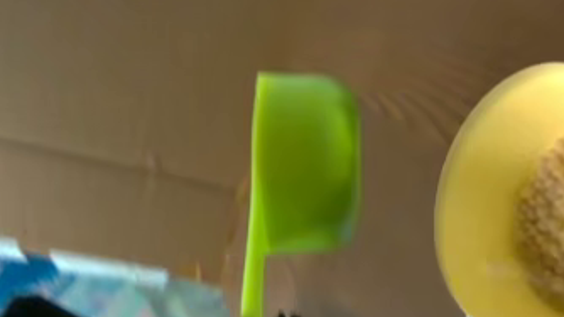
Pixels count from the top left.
The distance from the camera to the point at (228, 189) exceeds that to the point at (456, 243) by 77.6 cm.
The distance from the camera to the point at (225, 203) exceeds that to the point at (455, 16) by 58.6 cm.
From the viewpoint of this photo, the point at (200, 135) is 102.3 cm away.
The distance from the camera to the point at (53, 9) is 90.3 cm.
The point at (22, 4) sits 89.2 cm from the camera.
The distance separating the point at (53, 9) and the point at (456, 243) is roughly 83.0 cm.
